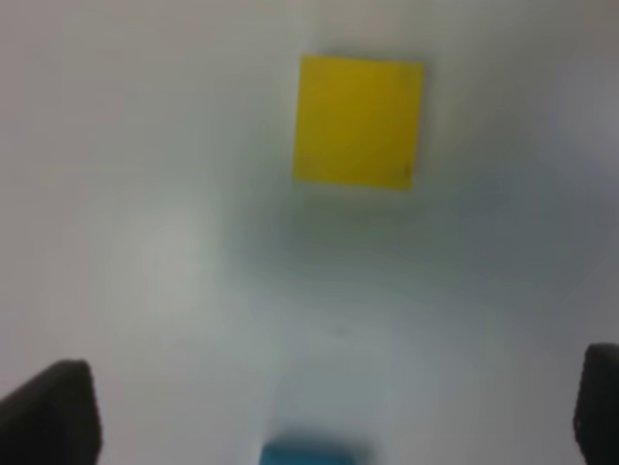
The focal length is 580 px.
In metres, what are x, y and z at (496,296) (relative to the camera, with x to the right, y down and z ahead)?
(0.077, 0.024, 0.237)

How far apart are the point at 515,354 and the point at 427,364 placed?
3.6cm

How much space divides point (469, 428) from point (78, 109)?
204 mm

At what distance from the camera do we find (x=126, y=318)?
240 millimetres

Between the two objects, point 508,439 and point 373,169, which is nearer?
point 373,169

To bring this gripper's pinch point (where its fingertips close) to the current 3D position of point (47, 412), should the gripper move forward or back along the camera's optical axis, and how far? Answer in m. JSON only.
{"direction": "back", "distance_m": 0.020}

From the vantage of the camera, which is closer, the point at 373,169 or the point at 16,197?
the point at 373,169

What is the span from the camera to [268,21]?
9.13 inches

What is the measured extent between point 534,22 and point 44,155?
201 mm

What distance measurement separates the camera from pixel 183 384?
0.242m

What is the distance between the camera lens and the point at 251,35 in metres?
0.232

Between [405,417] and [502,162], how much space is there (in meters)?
0.110

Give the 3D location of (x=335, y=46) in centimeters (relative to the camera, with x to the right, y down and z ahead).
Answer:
(1.1, -7.4, 23.1)

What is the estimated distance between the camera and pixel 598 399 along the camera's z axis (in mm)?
111

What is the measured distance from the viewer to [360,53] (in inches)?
9.06

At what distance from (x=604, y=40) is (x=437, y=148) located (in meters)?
0.076

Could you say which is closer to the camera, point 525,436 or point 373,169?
point 373,169

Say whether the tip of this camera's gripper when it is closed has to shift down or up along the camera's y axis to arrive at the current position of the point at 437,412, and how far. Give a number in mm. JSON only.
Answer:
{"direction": "down", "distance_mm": 41}

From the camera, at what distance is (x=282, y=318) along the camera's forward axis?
0.785 feet

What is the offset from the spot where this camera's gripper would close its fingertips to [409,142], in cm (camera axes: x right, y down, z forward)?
(3.0, -6.2, 7.9)

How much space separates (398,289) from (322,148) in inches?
2.79

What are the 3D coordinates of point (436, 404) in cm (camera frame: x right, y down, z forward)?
(5.3, 6.9, 24.1)

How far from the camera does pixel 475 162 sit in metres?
0.233

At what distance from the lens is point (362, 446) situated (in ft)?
0.797

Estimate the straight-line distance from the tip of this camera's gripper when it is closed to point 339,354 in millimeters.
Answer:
122
